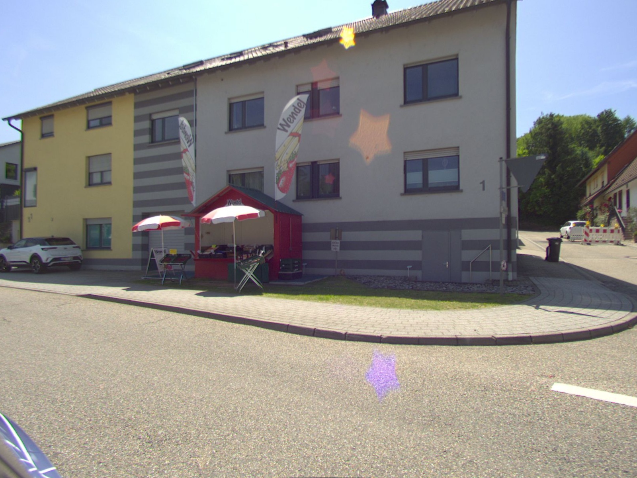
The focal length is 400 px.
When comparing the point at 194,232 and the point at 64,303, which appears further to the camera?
the point at 194,232

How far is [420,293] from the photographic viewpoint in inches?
354

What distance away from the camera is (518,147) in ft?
36.5

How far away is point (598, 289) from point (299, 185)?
9.44 m

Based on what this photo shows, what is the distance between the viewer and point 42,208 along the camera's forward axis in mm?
20570

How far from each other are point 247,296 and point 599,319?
23.4 feet

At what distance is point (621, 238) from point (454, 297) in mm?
28560

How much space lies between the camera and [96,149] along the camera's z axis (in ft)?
62.0

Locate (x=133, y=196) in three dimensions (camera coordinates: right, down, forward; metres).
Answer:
(-8.10, -1.83, 17.67)

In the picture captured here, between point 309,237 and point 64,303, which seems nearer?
point 64,303

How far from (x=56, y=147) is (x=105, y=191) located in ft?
14.4

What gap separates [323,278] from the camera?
40.5 feet

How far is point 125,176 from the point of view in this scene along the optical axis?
18.0 meters

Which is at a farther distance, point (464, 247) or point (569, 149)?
point (569, 149)

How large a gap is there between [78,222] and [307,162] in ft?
40.7

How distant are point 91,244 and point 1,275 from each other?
3.61 m

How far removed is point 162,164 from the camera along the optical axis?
17002mm

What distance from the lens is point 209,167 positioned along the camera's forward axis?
52.1 ft

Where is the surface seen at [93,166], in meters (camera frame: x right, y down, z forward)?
(-10.65, -3.36, 19.17)

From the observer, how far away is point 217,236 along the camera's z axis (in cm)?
1463

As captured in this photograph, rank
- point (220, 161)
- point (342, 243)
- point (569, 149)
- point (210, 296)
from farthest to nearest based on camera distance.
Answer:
point (569, 149)
point (220, 161)
point (342, 243)
point (210, 296)

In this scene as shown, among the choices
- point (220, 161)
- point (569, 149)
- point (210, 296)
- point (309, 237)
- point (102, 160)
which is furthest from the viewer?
point (569, 149)

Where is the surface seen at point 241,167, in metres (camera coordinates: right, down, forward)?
(-2.91, -2.65, 15.17)
